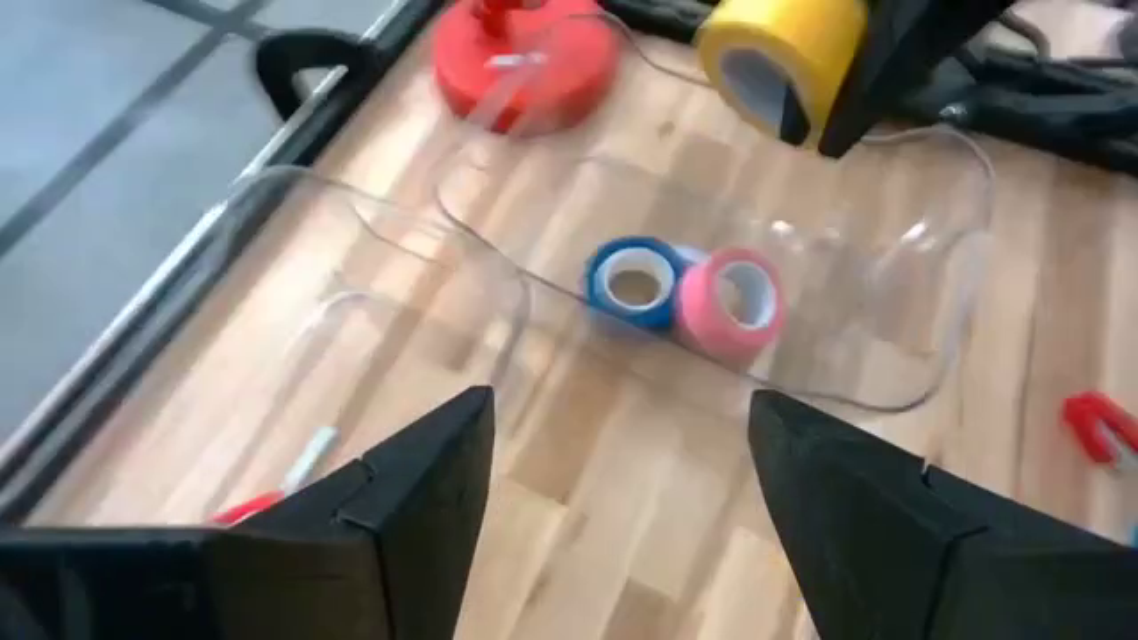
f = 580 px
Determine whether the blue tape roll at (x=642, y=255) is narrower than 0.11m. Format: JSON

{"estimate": true}

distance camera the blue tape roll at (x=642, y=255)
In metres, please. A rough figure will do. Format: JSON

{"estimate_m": 0.36}

